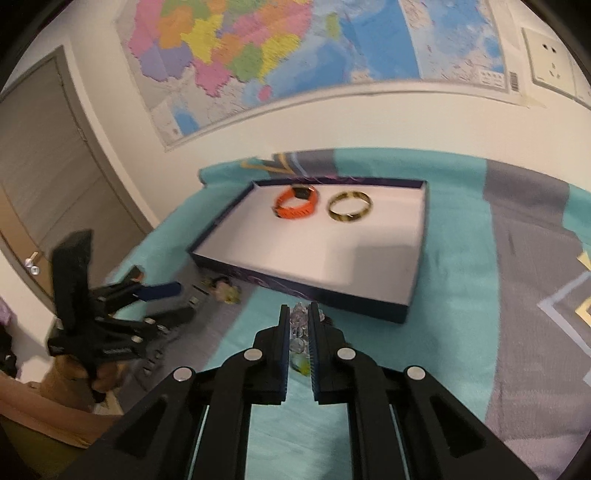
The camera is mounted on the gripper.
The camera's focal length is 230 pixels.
### Estimate how far from the lens the spot at pixel (433, 167) is.
27.6 centimetres

### Depth of the spot at pixel (439, 137) from the viewer?
25.3 centimetres

### distance from the spot at pixel (433, 167) to the spot at pixel (131, 405)?
52.6 centimetres

